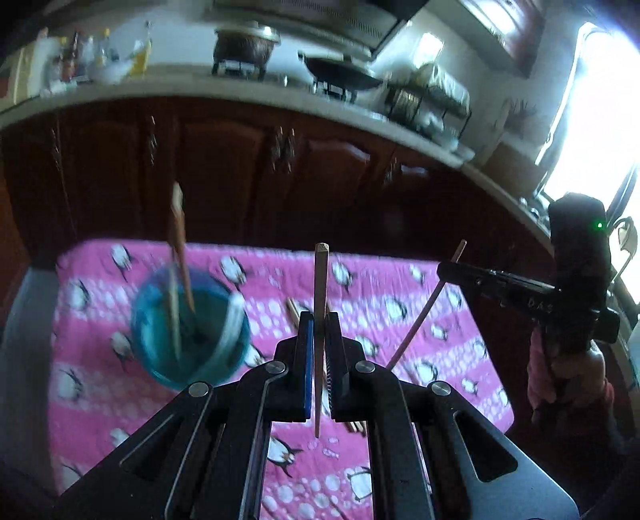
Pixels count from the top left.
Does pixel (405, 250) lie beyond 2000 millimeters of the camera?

No

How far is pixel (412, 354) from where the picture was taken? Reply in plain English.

Around 410 millimeters.

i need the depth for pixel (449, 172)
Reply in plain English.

Looks like 961 millimeters.

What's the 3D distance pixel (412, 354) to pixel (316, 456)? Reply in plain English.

About 258 millimeters apart.

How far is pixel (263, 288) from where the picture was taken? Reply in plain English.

393 millimeters, roughly.

